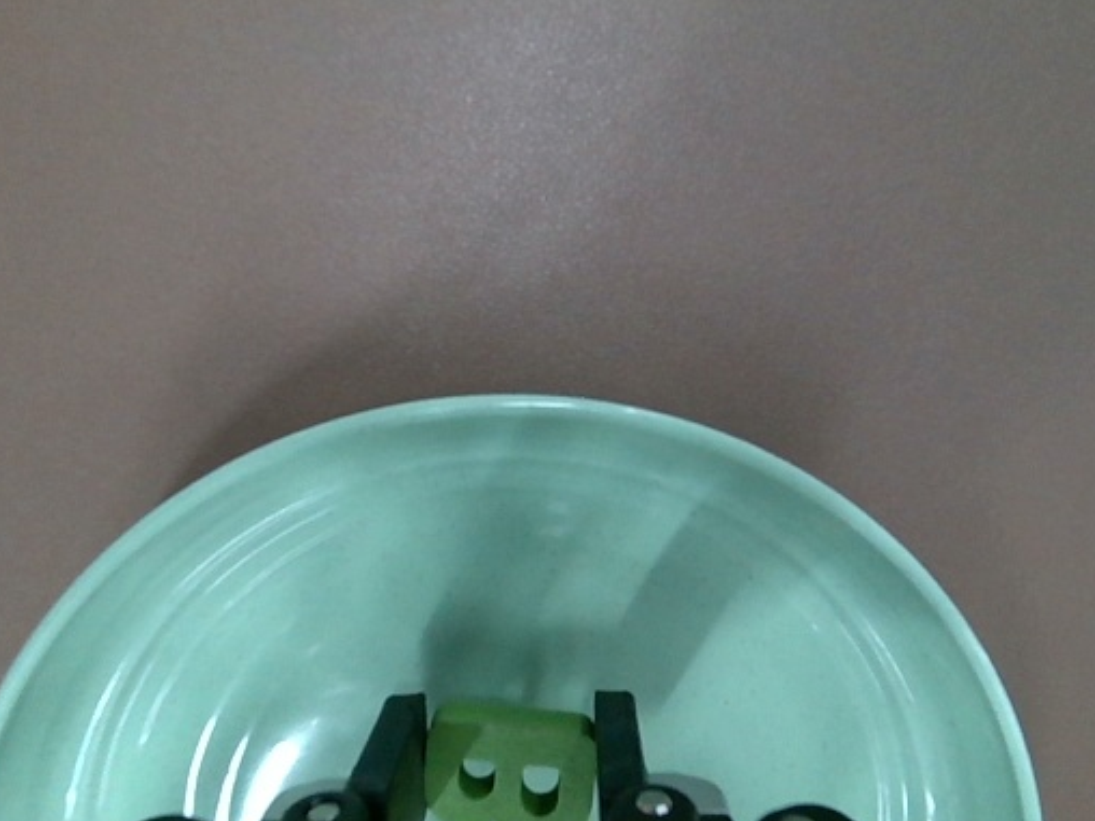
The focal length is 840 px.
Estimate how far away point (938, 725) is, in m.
0.16
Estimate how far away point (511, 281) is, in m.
0.16
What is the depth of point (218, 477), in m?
0.13
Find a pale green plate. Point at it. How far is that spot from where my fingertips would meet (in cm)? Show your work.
Where the fingertips would meet: pixel (508, 738), depth ~ 16.4 cm
Pale green plate: pixel (527, 550), depth ~ 16.2 cm
Forward = object depth - fingertip depth = 16.2 - 16.4 = -0.2 cm
Right of the fingertips ~ 0.4 cm
Down from the fingertips ~ -3.7 cm
Straight-line distance = sqrt(forward**2 + right**2 + down**2) = sqrt((-0.2)**2 + 0.4**2 + (-3.7)**2) = 3.7 cm
